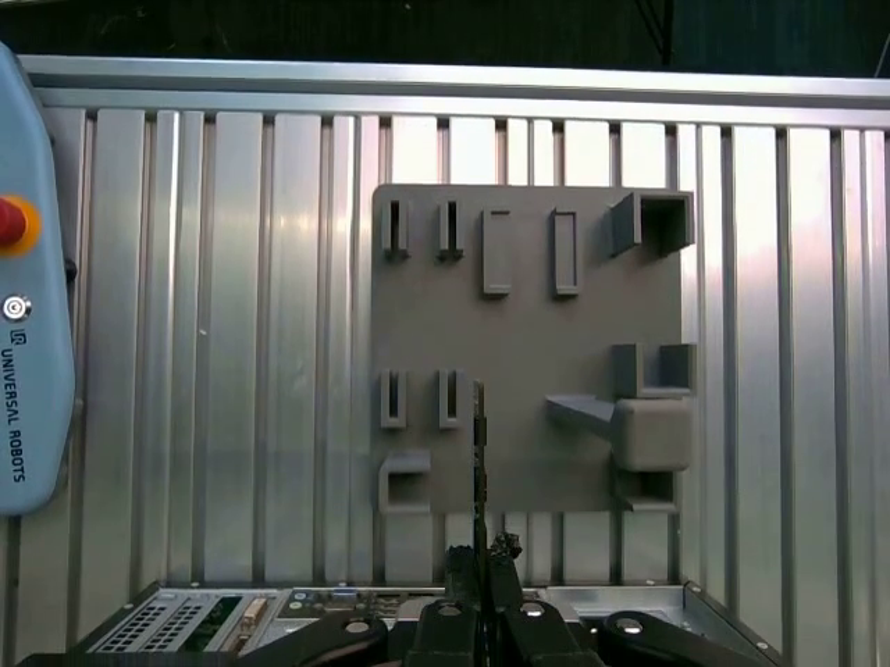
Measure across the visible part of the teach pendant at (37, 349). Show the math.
Real size ≈ 24.5 cm
Edge pixels: (37, 103), (37, 507)
Size in the image = 507 - 103 = 404 px
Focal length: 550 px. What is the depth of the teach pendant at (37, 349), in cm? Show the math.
Distance from the camera = focal length * real size / size in the image = 550 * 24.5 / 404 = 33.4 cm
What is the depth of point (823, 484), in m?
0.373
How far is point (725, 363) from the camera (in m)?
0.374
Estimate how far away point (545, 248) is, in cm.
36.5
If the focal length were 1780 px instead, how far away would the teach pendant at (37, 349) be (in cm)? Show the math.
Distance from the camera = focal length * real size / size in the image = 1780 * 24.5 / 404 = 107.9 cm
